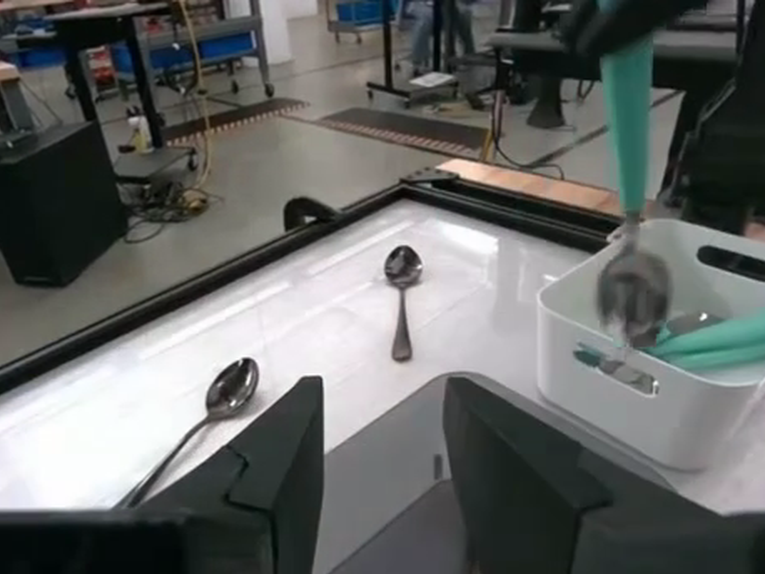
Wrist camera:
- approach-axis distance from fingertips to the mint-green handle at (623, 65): 6.0 inches
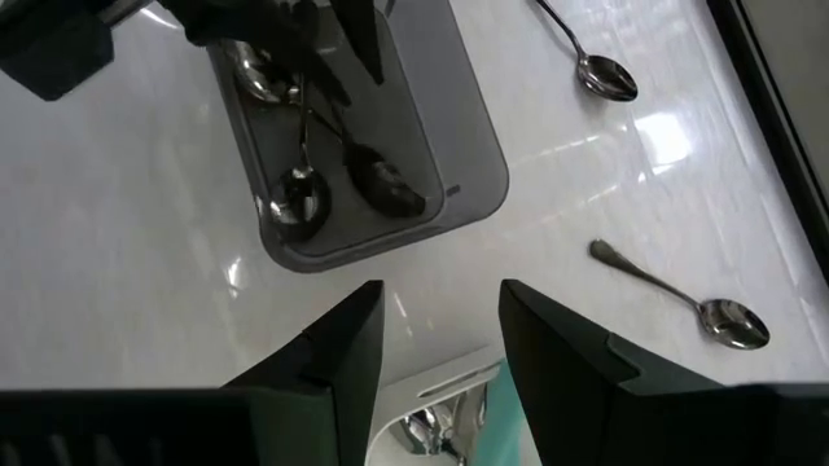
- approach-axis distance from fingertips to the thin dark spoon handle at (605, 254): 8.7 inches
